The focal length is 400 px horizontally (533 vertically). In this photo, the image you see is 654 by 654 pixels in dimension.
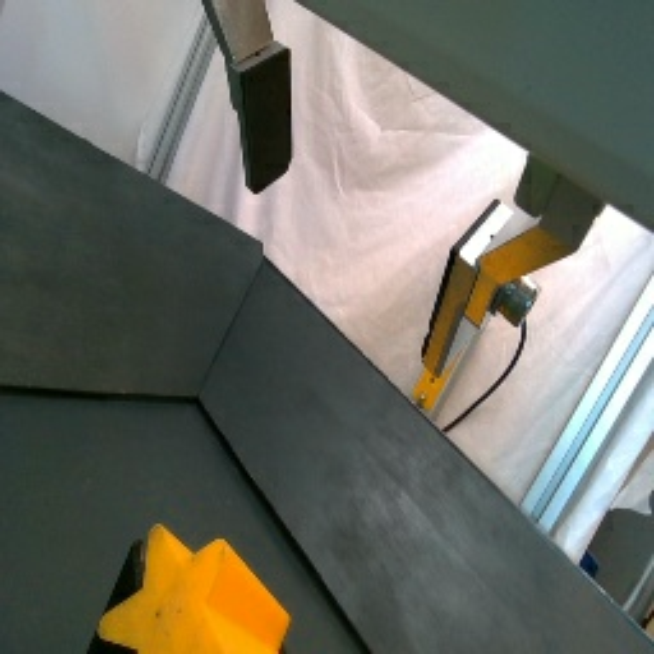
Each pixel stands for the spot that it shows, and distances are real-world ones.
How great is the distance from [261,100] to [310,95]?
73.9 cm

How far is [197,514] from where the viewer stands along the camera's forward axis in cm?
38.4

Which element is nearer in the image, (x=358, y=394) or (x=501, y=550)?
(x=501, y=550)

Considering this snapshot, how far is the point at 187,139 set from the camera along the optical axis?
972mm

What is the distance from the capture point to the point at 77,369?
1.304ft

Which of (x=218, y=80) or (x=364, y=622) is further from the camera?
(x=218, y=80)

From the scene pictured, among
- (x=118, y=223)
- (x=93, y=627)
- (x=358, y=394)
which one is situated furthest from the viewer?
(x=358, y=394)

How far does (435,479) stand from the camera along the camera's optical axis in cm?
46.2

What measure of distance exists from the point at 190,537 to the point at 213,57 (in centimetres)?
89.8

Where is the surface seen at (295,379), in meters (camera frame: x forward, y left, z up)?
(0.537, 0.032, -0.050)

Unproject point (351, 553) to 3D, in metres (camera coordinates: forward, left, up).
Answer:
(0.418, -0.034, -0.176)

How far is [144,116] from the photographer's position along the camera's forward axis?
0.980 meters

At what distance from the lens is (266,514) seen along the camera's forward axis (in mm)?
448

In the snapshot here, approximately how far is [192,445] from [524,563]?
37.1 centimetres

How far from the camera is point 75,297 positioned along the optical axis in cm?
40.3

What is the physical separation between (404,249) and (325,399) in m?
0.250

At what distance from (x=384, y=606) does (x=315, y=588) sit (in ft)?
0.229

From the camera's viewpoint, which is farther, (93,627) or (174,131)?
(174,131)

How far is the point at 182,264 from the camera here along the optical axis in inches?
20.65

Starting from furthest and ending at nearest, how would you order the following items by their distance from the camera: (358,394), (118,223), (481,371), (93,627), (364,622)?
(481,371)
(358,394)
(118,223)
(364,622)
(93,627)

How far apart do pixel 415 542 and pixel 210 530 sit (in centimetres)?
21.1

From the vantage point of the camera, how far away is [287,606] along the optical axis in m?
0.367

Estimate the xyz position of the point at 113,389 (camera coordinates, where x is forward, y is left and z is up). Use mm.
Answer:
(428, 221, -48)
